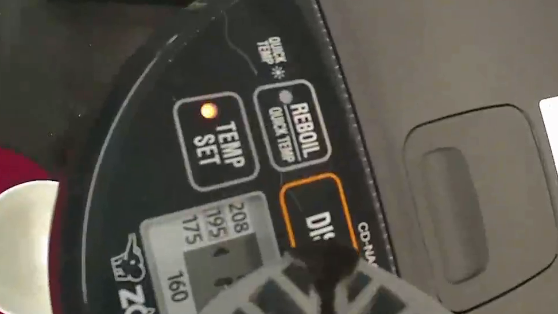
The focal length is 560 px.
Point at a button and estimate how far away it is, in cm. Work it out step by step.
Location: (315, 225)
Endpoints: (286, 222), (348, 209)
Size in the image = sqrt((348 - 286)^2 + (222 - 209)^2) = 63 px
Physical size: about 1.7 cm
Depth = focal length * physical size / size in the image = 560 * 1.7 / 63 = 15.1 cm
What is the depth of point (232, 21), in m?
0.148
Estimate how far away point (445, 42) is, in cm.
18.2
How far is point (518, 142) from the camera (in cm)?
18.6
